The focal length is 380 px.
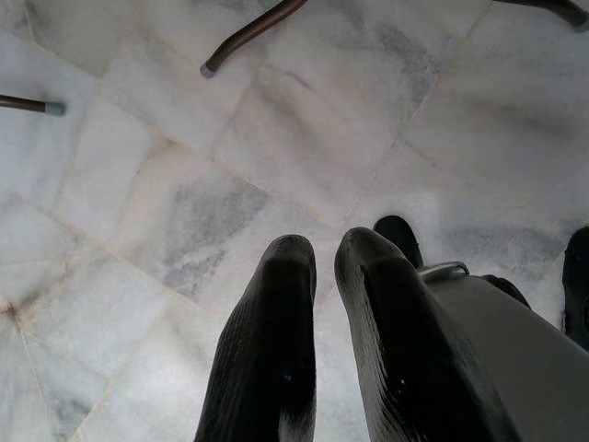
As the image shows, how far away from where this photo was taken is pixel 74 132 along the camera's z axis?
0.76 m

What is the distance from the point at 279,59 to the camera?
675 mm

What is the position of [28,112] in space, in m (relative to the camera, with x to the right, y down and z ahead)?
(-0.561, -0.228, 0.778)

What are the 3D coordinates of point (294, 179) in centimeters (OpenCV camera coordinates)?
(-0.5, -7.6, 67.5)

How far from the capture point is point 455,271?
0.974 feet

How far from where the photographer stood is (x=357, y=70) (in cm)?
65.1

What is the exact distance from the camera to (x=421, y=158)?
0.64 meters

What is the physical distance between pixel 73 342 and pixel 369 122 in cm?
72.9

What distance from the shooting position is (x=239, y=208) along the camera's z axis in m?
0.69

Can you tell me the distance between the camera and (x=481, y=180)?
62.3 centimetres

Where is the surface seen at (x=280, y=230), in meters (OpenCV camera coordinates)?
(-0.030, 0.016, 0.681)

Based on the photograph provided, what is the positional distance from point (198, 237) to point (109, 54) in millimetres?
409

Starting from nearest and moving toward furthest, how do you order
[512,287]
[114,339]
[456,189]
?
[512,287], [456,189], [114,339]

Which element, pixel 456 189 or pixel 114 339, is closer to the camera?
pixel 456 189

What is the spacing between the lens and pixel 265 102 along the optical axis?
68.1cm

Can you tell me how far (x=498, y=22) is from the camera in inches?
24.08

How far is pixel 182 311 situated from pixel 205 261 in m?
0.11

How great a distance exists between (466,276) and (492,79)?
18.40 inches

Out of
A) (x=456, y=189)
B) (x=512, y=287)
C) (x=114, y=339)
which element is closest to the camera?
(x=512, y=287)

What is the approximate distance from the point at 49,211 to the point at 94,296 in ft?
0.66

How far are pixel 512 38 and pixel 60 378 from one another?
3.484ft

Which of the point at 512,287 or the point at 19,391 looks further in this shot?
the point at 19,391

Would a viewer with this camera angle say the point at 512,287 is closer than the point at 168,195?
Yes
